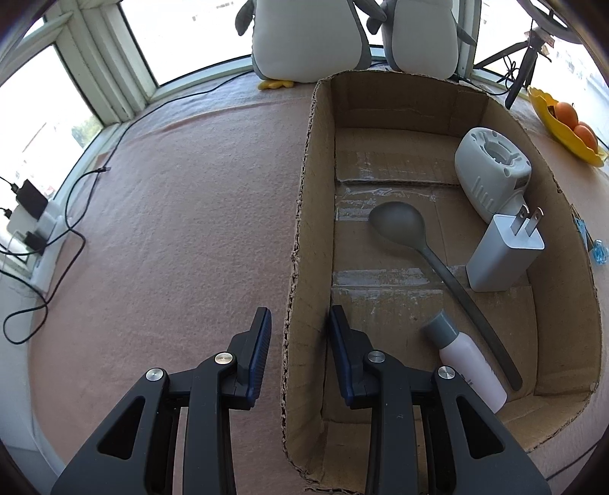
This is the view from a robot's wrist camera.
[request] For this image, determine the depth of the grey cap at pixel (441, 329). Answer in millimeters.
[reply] 99
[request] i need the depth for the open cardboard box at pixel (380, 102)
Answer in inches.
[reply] 7.0
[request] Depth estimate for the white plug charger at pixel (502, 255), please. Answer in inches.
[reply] 3.5
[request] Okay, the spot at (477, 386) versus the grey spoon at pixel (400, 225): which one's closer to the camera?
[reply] spot at (477, 386)
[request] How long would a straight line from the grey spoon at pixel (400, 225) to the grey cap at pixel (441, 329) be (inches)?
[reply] 2.9
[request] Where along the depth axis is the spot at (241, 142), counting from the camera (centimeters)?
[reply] 22.4
